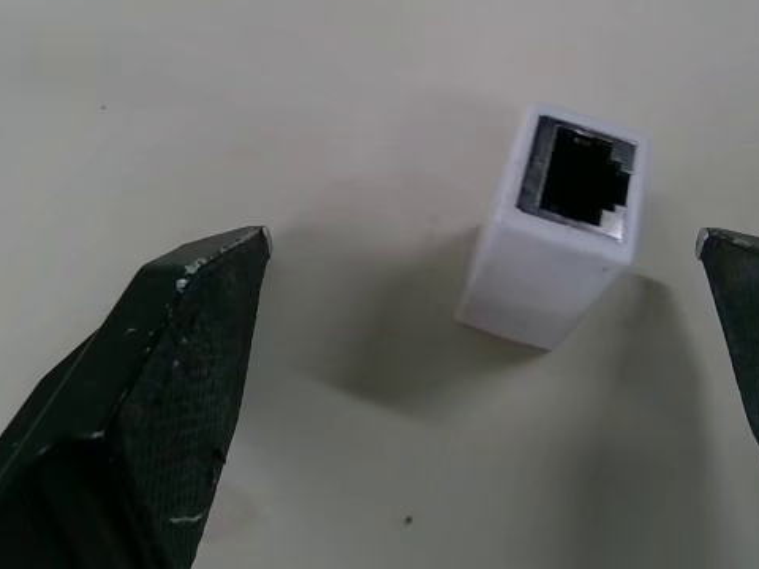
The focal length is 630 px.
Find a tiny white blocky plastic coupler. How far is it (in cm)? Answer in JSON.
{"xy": [560, 226], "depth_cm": 8.2}
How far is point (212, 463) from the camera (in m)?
0.07
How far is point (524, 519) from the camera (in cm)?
8.9
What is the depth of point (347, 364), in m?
0.10
